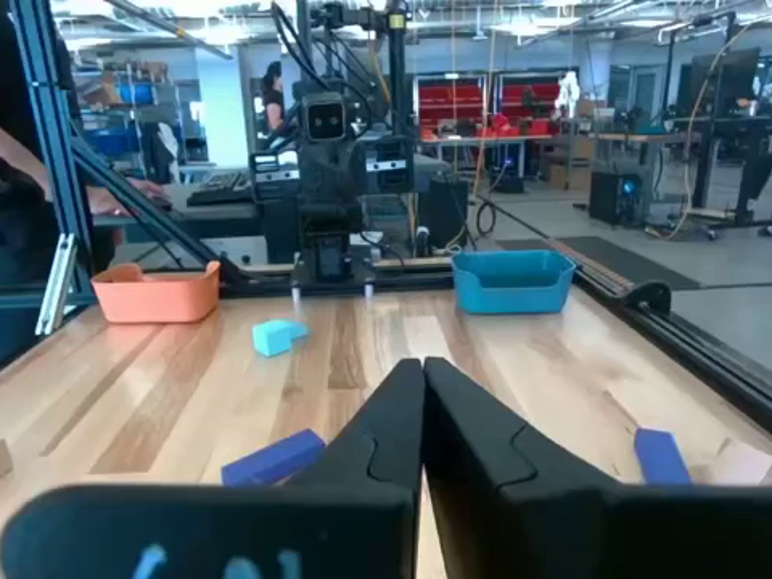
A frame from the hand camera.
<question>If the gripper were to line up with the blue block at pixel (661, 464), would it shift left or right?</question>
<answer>right</answer>
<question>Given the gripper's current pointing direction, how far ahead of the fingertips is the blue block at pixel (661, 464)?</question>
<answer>around 20.5 centimeters</answer>
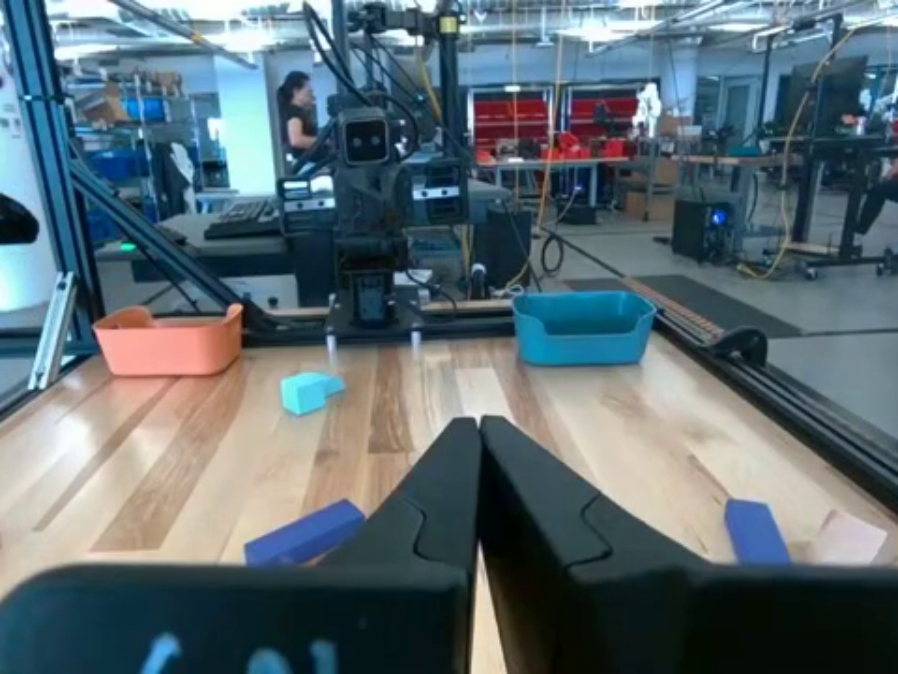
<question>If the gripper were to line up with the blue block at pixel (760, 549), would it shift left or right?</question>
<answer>right</answer>
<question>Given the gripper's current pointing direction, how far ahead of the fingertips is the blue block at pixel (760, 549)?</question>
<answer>around 19.6 centimeters</answer>
